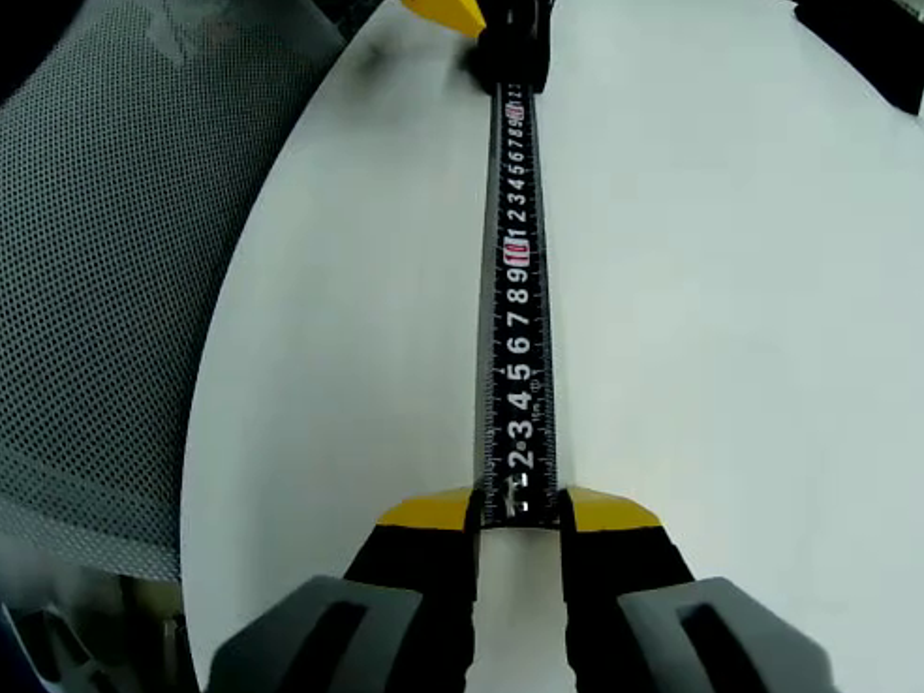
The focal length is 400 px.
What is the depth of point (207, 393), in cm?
14.8
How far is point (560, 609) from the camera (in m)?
0.11
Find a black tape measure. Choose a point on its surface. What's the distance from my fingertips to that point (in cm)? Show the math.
Where the fingertips would meet: at (519, 485), depth ~ 12.5 cm
Black tape measure: at (519, 481), depth ~ 11.4 cm
Forward = object depth - fingertip depth = 11.4 - 12.5 = -1.1 cm
Right of the fingertips ~ 0.0 cm
Down from the fingertips ~ -0.7 cm
Total distance = sqrt(forward**2 + right**2 + down**2) = sqrt((-1.1)**2 + 0.0**2 + (-0.7)**2) = 1.3 cm
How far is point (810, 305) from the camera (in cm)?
15.2
